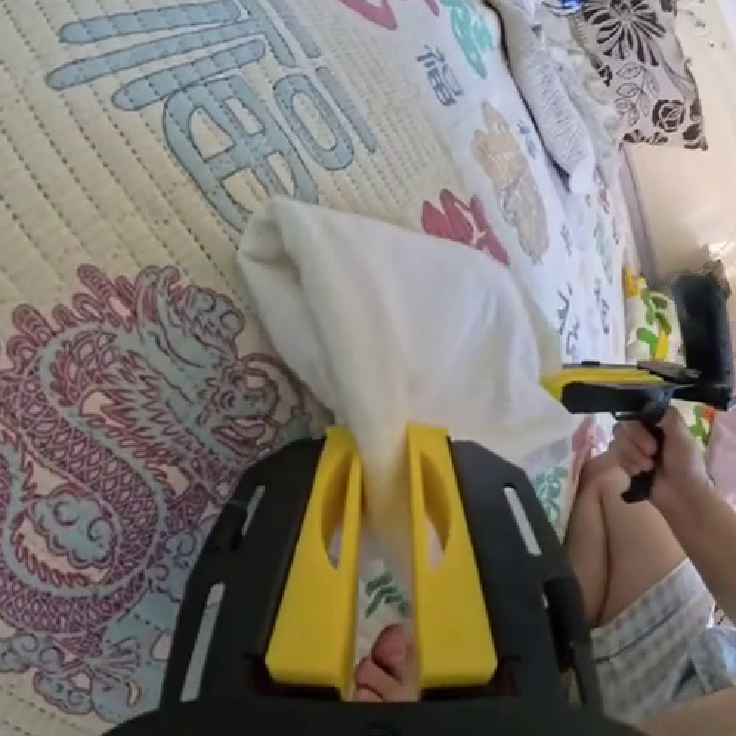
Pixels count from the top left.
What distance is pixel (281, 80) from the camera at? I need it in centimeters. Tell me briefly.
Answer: It's about 22.5 cm away.
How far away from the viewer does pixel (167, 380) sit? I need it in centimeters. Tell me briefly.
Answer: It's roughly 16.1 cm from the lens.
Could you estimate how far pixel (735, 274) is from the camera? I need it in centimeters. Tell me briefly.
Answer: The camera is 154.9 cm from pixel (735, 274).
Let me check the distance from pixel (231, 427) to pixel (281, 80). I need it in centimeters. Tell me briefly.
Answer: Roughly 21.2 cm.
